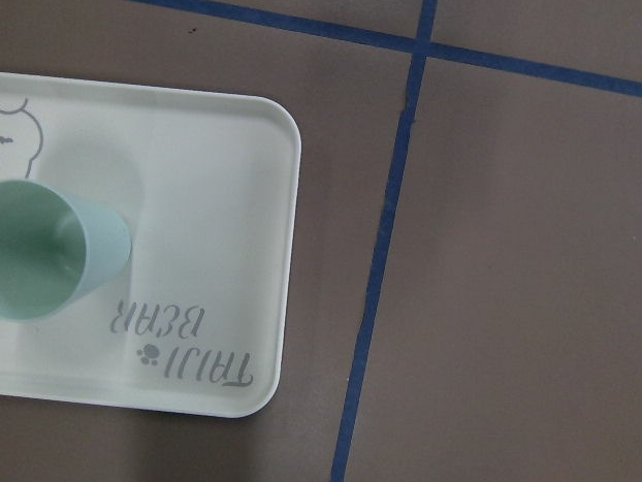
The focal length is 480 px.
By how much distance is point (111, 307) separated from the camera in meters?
0.341

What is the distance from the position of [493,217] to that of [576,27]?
14.5cm

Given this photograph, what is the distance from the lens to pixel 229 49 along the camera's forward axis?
334mm

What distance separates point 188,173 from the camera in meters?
0.337

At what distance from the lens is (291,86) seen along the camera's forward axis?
13.18 inches

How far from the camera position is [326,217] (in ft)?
1.112

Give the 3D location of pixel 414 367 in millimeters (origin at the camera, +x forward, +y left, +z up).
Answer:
(344, -67, -92)

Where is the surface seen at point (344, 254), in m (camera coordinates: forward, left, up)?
(0.340, -0.017, -0.010)

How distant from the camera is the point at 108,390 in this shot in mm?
342

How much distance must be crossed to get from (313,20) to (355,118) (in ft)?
0.242

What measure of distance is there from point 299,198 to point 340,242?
0.042 metres

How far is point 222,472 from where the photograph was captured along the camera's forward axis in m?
0.347

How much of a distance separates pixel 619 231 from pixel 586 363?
9.8cm

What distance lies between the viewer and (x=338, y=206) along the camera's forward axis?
13.33 inches

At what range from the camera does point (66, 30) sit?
1.094ft

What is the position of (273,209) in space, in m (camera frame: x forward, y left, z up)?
(0.338, 0.034, 0.023)

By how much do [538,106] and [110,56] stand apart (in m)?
0.302

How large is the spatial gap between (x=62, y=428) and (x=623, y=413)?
1.342 feet
